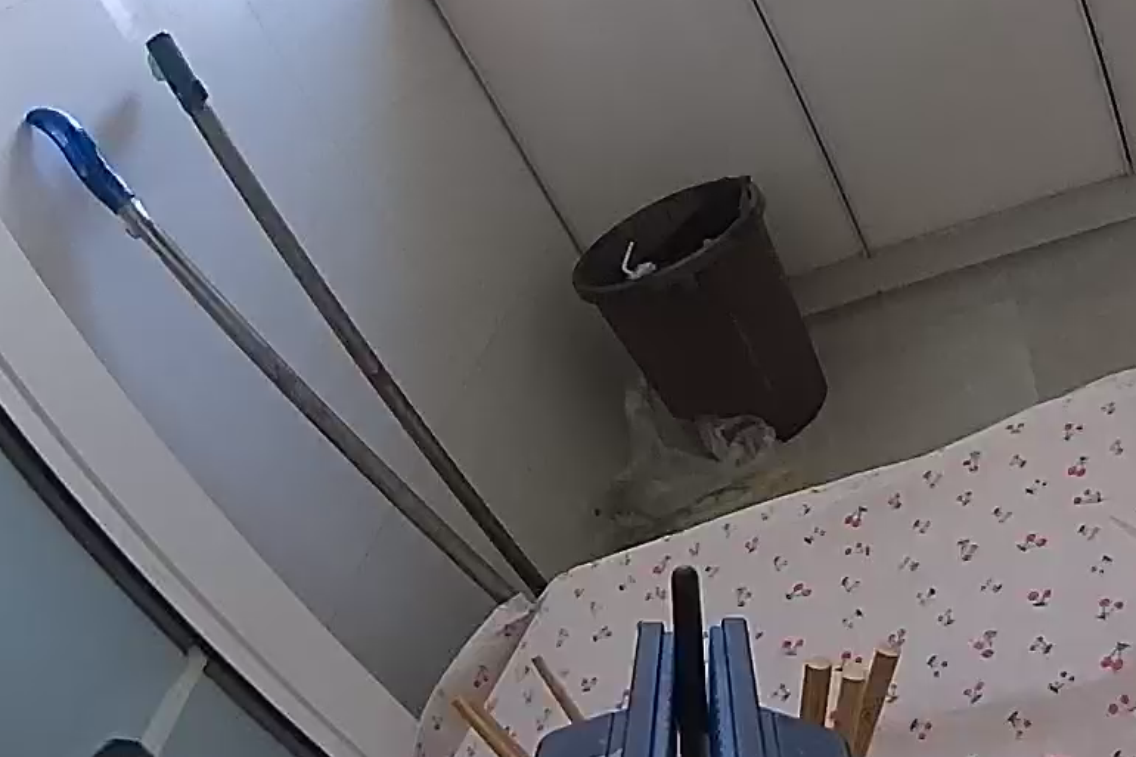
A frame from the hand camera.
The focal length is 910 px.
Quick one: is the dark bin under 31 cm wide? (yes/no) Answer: Yes.
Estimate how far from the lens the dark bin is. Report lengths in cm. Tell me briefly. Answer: Around 105.8 cm.
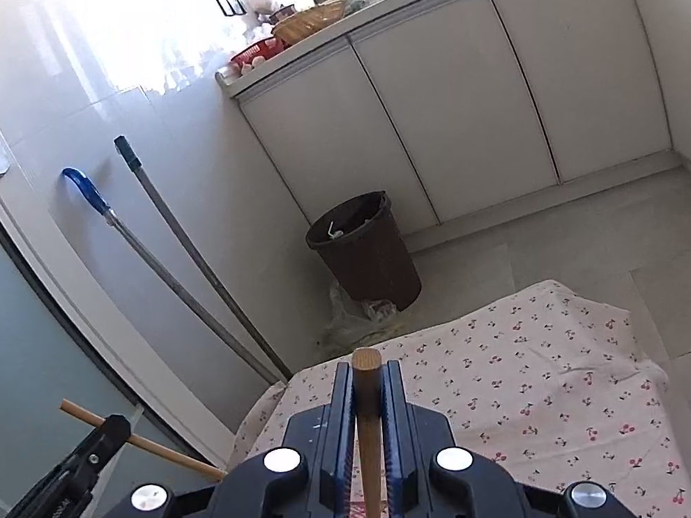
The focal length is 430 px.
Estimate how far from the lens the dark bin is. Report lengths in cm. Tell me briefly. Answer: Around 112.7 cm.
